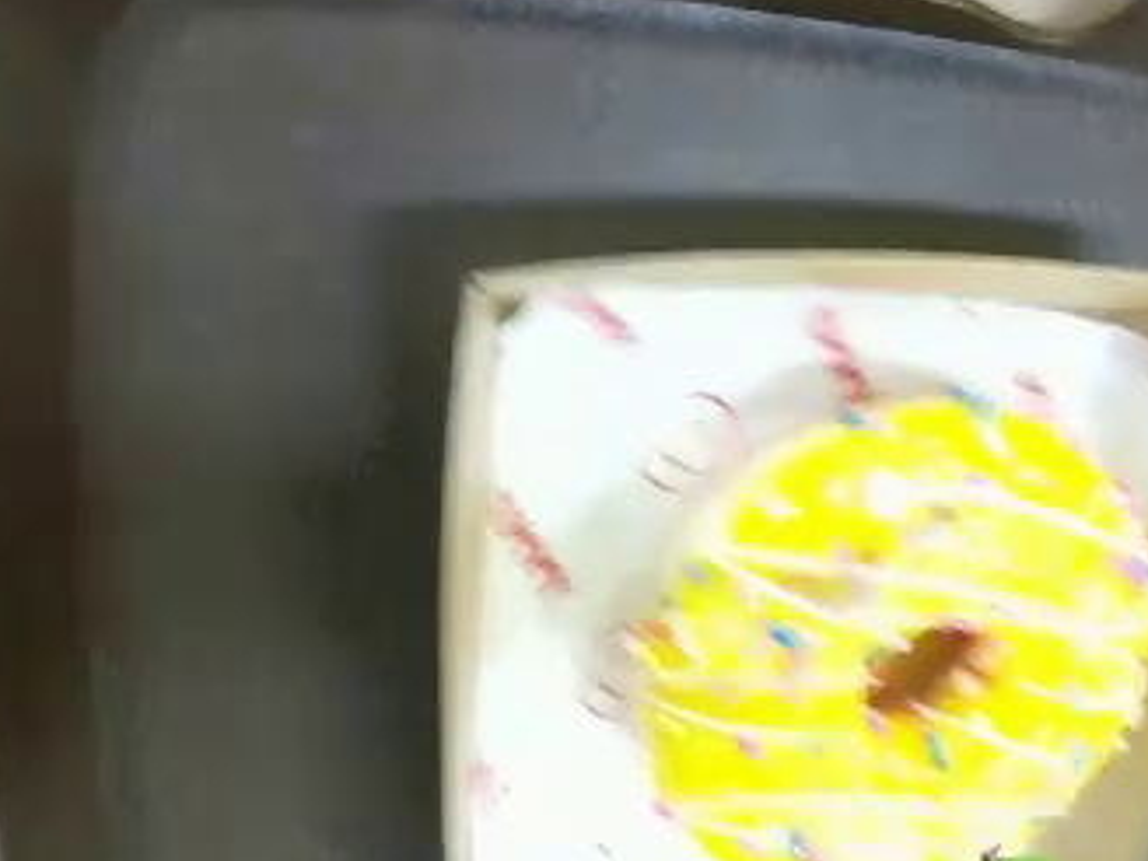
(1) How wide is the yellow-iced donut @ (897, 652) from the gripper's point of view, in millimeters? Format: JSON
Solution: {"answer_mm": 89}
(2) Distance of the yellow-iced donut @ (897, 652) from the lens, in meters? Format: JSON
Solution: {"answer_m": 0.198}
